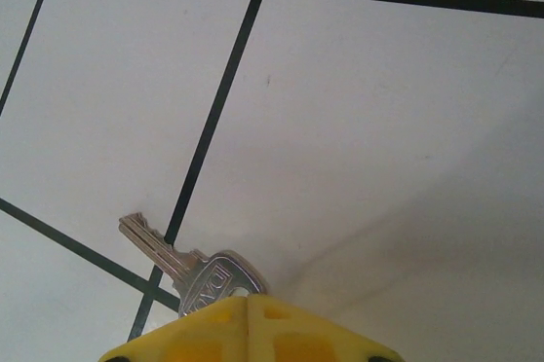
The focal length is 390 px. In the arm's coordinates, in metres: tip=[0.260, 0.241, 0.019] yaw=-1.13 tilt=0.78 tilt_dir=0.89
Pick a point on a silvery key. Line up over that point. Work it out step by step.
Silvery key: at (183, 264)
Where the gripper would land: (261, 312)
Offset right in the image ≈ -0.024 m
Offset up in the image ≈ 0.012 m
Image right, in the arm's axes = (cos(yaw), sin(yaw)) = (cos(-1.13), sin(-1.13)) = (0.427, -0.904)
Image up, in the arm's axes = (-sin(yaw), cos(yaw)) = (0.904, 0.427)
Move = offset right * image right + offset up * image up = -0.024 * (0.427, -0.904) + 0.012 * (0.904, 0.427) = (0.001, 0.027) m
Target = tip + move = (0.260, 0.241) + (0.001, 0.027) = (0.261, 0.268) m
Distance to move = sqrt(0.001^2 + 0.027^2) = 0.027 m
Lined up to begin with (within 0.02 m)? 0.027 >= 0.02, so no
